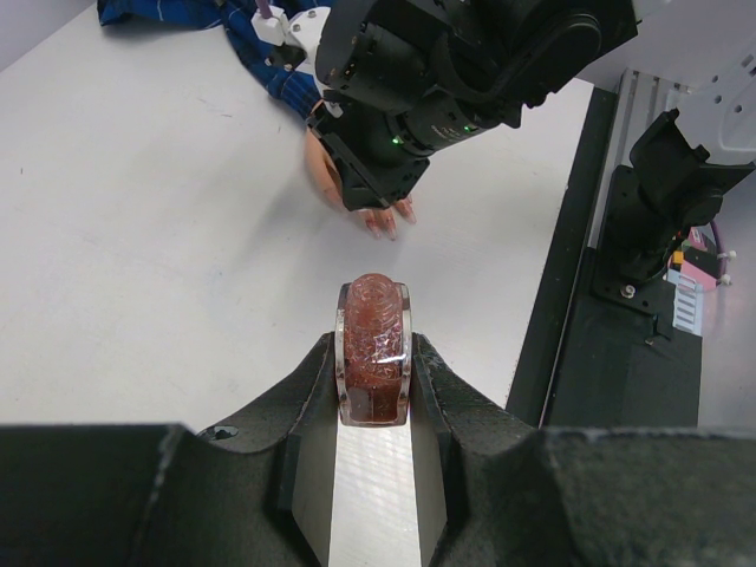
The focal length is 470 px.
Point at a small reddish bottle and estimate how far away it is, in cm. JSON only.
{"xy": [373, 319], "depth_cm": 12.8}
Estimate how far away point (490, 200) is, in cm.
53.1
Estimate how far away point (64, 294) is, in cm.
43.6
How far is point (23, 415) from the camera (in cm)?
38.0
